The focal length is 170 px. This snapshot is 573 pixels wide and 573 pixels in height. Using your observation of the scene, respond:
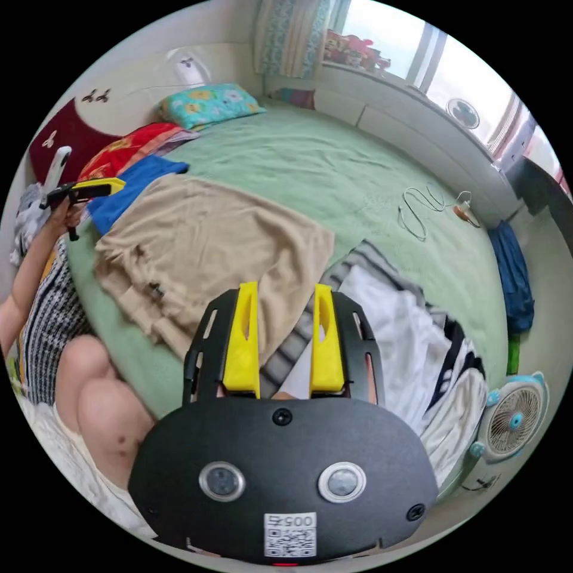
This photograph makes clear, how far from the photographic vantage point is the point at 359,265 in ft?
0.784

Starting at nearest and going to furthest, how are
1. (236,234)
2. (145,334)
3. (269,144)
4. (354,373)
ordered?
(354,373), (145,334), (236,234), (269,144)

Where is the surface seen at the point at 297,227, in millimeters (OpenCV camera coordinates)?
(17, -115, 294)

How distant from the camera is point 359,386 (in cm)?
5.7

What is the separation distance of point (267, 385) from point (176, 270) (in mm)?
234

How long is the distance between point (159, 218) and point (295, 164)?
375mm

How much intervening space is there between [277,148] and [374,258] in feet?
1.556

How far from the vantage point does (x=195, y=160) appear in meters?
0.377

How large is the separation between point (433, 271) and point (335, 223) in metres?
0.270

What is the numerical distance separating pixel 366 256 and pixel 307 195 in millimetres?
205

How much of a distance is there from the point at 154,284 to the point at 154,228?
0.132m

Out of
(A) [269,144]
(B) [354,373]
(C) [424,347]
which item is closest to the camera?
(B) [354,373]

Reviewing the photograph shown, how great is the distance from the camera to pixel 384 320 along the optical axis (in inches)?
7.57

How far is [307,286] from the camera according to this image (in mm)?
240

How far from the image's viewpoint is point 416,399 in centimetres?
15.1

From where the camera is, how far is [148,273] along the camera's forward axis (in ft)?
0.767

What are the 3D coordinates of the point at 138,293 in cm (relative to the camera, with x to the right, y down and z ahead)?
(-25.6, 0.6, 21.7)

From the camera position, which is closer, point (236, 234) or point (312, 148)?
point (236, 234)

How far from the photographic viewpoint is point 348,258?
253 mm

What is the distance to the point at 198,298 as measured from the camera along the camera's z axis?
0.240 meters

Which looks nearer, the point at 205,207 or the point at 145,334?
the point at 145,334

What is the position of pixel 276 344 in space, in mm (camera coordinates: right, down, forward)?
(-15, 68, 201)

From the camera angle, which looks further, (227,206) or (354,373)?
(227,206)
